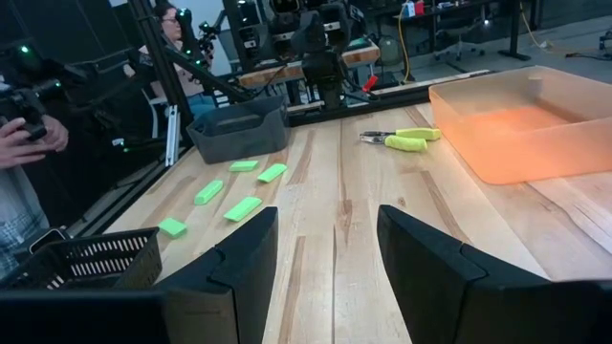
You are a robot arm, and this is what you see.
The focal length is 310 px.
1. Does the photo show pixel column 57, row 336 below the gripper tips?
Yes.
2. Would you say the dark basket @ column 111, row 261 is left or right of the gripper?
It's left for the dark basket @ column 111, row 261.
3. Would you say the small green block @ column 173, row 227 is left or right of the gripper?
It's left for the small green block @ column 173, row 227.
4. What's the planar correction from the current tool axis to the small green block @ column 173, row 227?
It's 19.3 centimeters left and 16.6 centimeters down in the gripper's frame.
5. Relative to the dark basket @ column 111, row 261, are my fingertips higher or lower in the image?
The fingertips are higher in the image.
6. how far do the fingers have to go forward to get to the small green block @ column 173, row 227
27.9 centimeters forward.
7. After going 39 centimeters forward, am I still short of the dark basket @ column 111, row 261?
no
